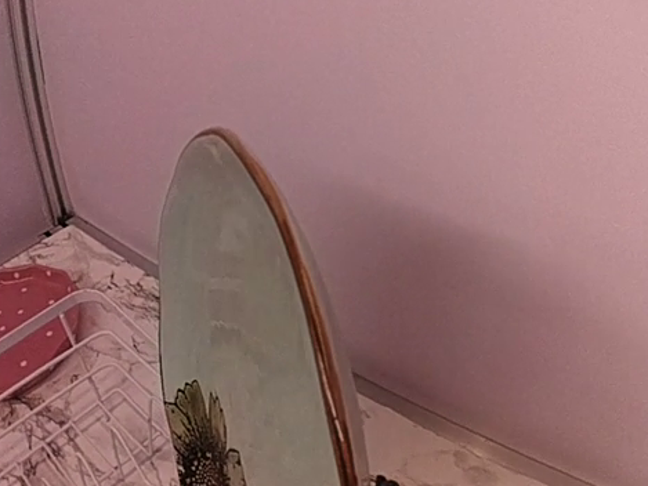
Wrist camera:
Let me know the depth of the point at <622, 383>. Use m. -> The distance from the camera to the point at <622, 383> is 0.269 m.
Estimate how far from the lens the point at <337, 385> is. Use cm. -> The range from the camera to the point at <337, 385> is 7.9 cm.
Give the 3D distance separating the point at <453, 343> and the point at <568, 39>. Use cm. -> The distance of the point at <453, 343> from the point at <568, 39> is about 22.7 cm.
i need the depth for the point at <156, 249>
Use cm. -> The estimated depth of the point at <156, 249> from the camera is 53.9 cm.
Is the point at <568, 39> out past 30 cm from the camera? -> No
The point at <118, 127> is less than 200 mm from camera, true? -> No
